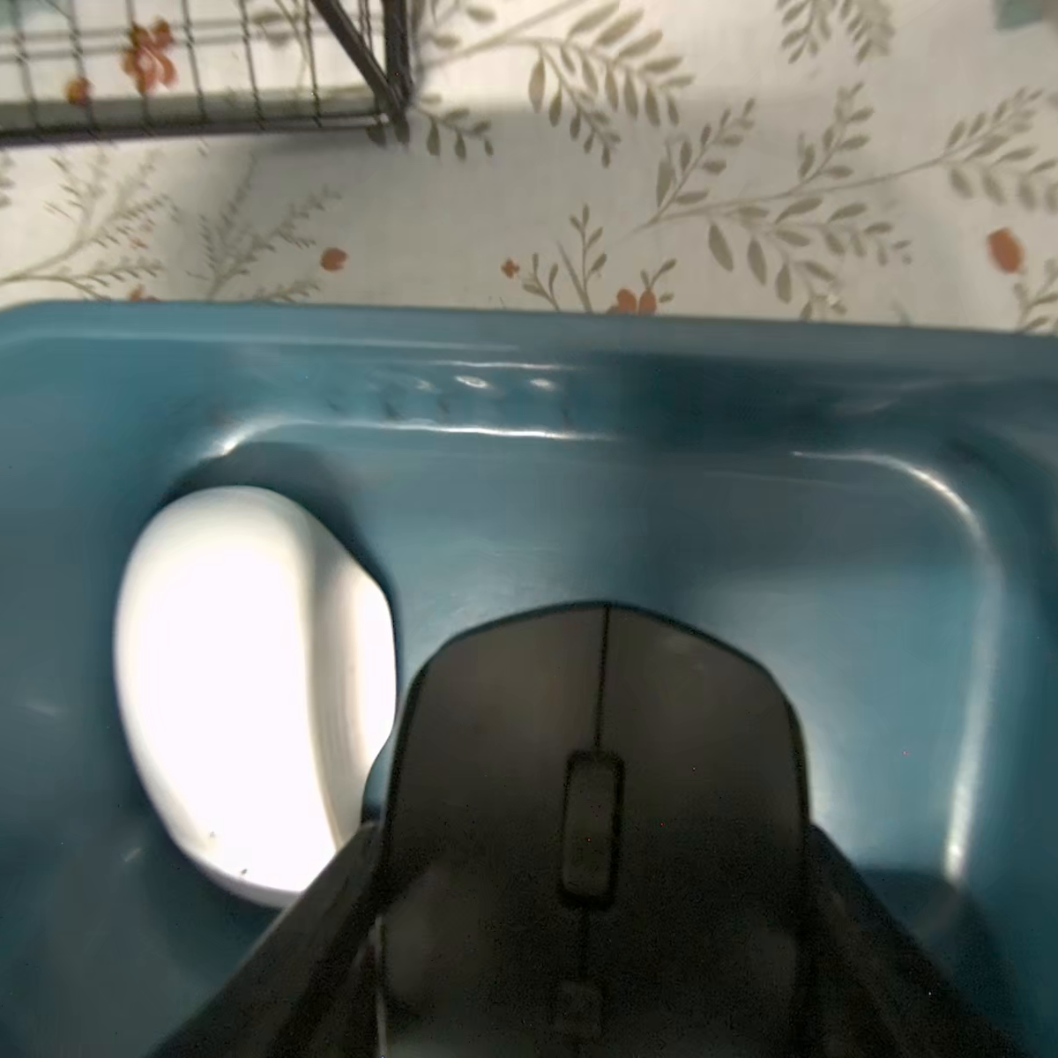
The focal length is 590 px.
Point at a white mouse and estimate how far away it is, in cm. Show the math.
Location: (251, 622)
Edge pixels: (255, 488), (255, 901)
Size in pixels = 901 - 488 = 413 px
Actual size ~ 10.3 cm
Distance from the camera = focal length * actual size / size in pixels = 590 * 10.3 / 413 = 14.7 cm
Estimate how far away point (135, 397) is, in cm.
12.6
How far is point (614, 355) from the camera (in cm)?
8.6
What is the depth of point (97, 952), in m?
0.14
